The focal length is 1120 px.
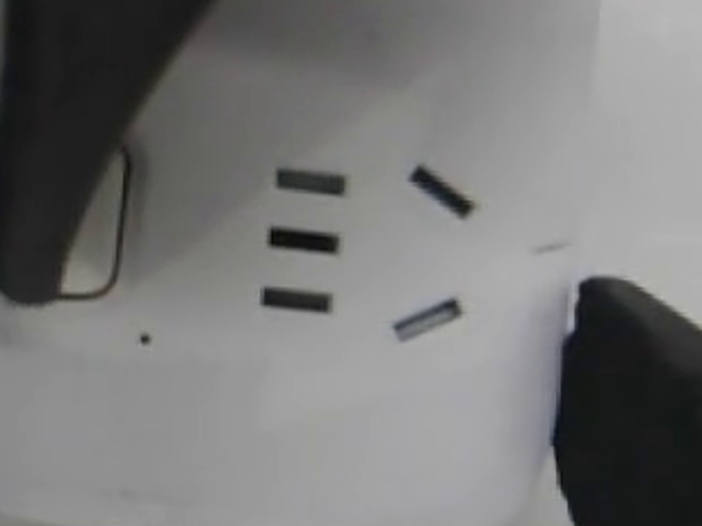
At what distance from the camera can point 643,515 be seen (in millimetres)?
107

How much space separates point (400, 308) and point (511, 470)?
0.070 feet

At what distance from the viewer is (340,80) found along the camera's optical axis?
117 mm

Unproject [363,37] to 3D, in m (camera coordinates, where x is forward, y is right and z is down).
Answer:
(0.116, 0.001, -0.024)

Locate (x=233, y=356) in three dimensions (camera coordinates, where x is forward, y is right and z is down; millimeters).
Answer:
(119, -12, 10)

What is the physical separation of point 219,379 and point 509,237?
1.33 inches

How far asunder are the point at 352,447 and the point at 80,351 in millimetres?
30

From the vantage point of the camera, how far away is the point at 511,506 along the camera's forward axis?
128 mm

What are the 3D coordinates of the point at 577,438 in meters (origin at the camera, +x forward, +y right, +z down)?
(0.120, 0.022, 0.017)

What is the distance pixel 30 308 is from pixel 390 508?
0.141 ft

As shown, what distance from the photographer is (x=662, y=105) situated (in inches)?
5.94

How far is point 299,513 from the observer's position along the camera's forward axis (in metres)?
0.122

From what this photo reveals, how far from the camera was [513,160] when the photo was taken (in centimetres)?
12.0

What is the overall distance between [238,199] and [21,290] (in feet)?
0.078

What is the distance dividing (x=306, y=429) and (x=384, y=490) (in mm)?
10

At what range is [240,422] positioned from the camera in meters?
0.120

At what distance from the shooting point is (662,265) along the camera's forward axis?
153 mm

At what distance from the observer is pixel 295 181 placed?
117 millimetres
